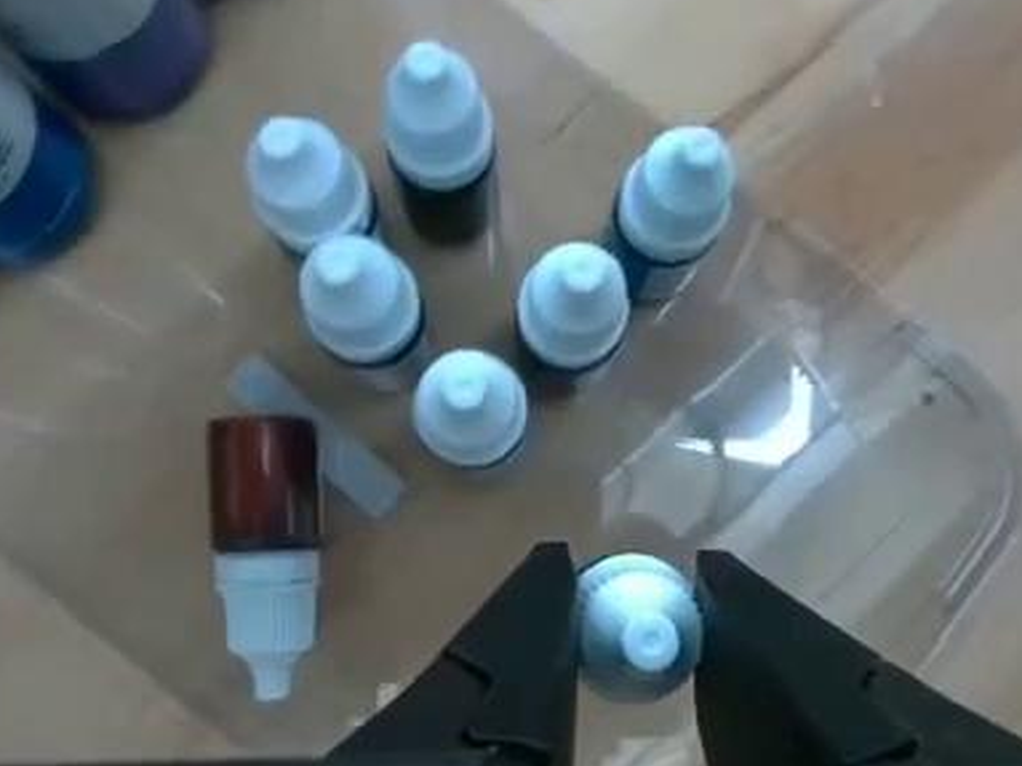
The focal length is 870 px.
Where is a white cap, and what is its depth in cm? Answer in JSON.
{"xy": [441, 142], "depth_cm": 13.5}
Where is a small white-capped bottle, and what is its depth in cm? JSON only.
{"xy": [310, 188], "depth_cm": 12.9}
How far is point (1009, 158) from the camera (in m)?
0.181
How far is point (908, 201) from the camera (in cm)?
17.9
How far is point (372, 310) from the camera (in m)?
0.129
